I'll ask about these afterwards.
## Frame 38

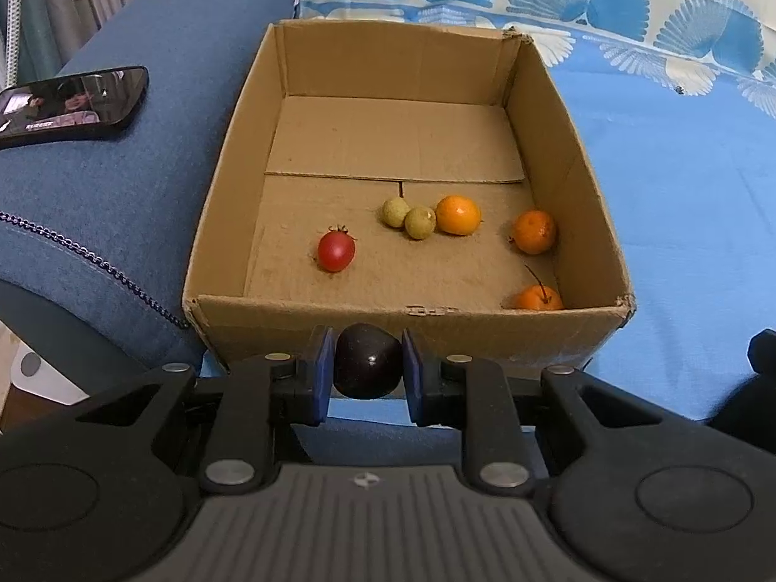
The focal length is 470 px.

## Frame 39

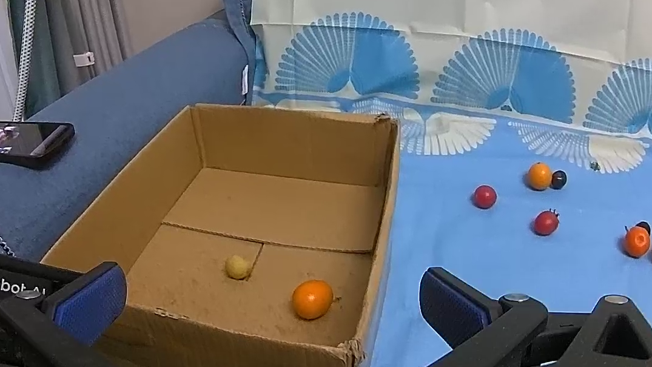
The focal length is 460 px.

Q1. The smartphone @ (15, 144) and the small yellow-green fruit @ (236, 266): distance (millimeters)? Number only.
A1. 294

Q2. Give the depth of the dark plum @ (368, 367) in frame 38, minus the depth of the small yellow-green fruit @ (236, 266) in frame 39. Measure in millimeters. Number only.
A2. -343

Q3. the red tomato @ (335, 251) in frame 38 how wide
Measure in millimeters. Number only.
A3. 32

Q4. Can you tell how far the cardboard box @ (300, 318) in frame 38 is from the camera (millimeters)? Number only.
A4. 263

